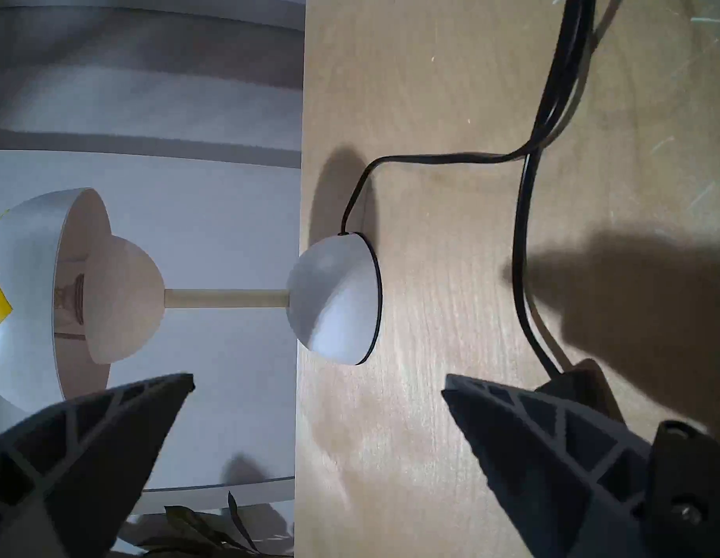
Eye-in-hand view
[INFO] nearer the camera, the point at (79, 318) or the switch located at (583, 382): the switch located at (583, 382)
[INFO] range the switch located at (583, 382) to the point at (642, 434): 0.028 m
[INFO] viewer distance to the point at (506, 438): 0.086 m
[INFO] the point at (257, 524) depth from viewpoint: 1.428 m
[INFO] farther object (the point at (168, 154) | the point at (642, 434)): the point at (168, 154)
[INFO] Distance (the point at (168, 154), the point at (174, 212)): 0.339 m
